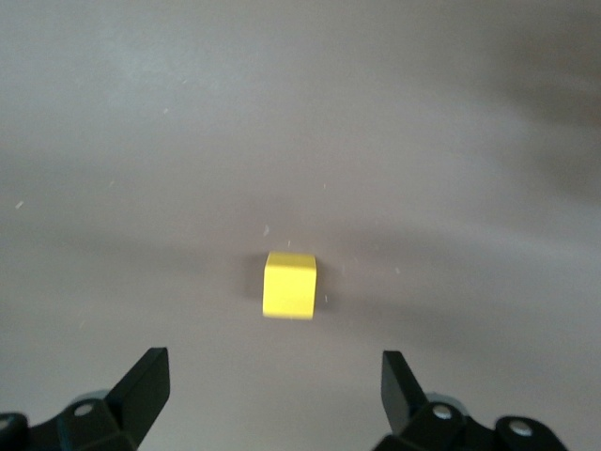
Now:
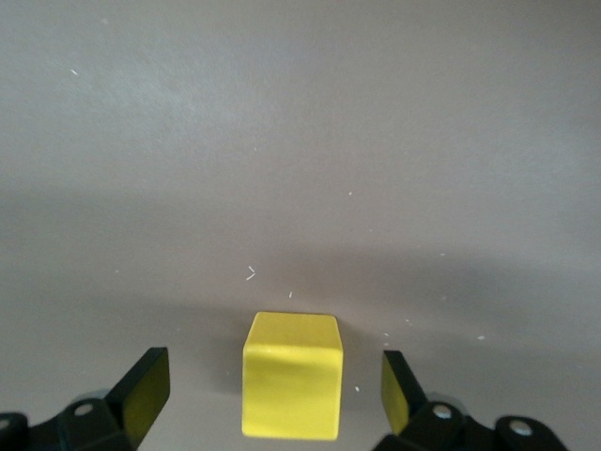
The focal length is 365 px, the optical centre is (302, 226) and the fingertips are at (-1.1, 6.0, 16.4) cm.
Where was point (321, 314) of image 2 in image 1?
[306, 254]
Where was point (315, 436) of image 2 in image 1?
[300, 314]
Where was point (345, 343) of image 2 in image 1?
[319, 271]
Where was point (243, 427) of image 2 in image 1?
[264, 309]
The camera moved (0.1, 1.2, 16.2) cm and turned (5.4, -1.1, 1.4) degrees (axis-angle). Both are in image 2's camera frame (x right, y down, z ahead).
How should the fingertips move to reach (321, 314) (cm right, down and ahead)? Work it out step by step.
Match in image 1: (306, 254)
Lens distortion: small
With the camera's turn undone = (306, 254) rotated by (-5.4, 1.1, -1.4) degrees = (314, 289)
Shift in y = 289 − 314 = -25 px
Pixels from centre = 289 − 226 = 63 px
Depth = (focal length × move down − pixels from centre × move ahead) ÷ shift = (365 × 1.2 − 63 × 16.2) ÷ (-25) = (438 − 1020.6) ÷ (-25) = -582.6 ÷ (-25) = 23.3 cm
Right of the camera = (x − centre x) × depth ÷ focal length = (321 − 302) × 23.3 ÷ 365 = 1.2 cm
Down from the camera = (y − centre y) × depth ÷ focal length = (314 − 226) × 23.3 ÷ 365 = 5.6 cm
Offset = (right, down, depth) − fingertips = (1.2, 5.6, 23.3) − (-1.1, 6.0, 16.4) = (2.3, -0.4, 6.9) cm
Between the fingers? no
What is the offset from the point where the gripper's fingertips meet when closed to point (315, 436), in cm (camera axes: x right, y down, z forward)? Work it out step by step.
Match in image 1: (300, 314)
Lens distortion: small
With the camera's turn undone = (300, 314) rotated by (-5.4, 1.1, -1.4) degrees = (310, 351)
Shift in y = 351 − 436 = -85 px
Pixels from centre = 351 − 226 = 125 px
Depth = (focal length × move down − pixels from centre × move ahead) ÷ shift = (365 × 1.2 − 125 × 16.2) ÷ (-85) = (438 − 2025) ÷ (-85) = -1587 ÷ (-85) = 18.7 cm
Right of the camera = (x − centre x) × depth ÷ focal length = (315 − 302) × 18.7 ÷ 365 = 0.7 cm
Down from the camera = (y − centre y) × depth ÷ focal length = (436 − 226) × 18.7 ÷ 365 = 10.8 cm
Offset = (right, down, depth) − fingertips = (0.7, 10.8, 18.7) − (-1.1, 6.0, 16.4) = (1.8, 4.8, 2.3) cm
Between the fingers? no
